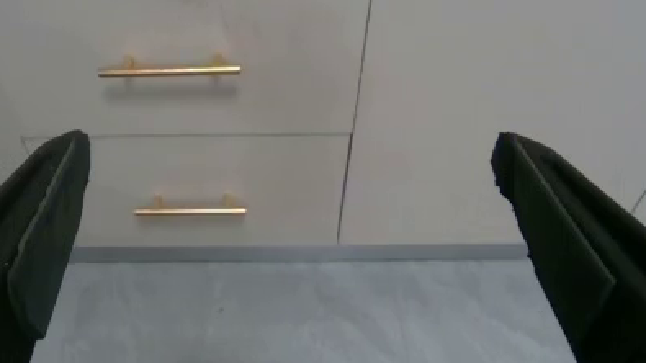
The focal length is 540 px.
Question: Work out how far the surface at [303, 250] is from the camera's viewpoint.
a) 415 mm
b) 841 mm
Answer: b)

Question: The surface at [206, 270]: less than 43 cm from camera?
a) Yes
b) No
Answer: b)

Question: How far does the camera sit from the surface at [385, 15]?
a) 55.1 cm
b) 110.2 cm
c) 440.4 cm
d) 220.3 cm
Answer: a)

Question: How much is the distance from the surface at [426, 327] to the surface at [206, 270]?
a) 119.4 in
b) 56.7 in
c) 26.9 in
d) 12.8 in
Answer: d)

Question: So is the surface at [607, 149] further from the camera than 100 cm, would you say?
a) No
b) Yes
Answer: a)

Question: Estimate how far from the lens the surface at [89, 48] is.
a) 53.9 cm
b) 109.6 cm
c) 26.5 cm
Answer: a)

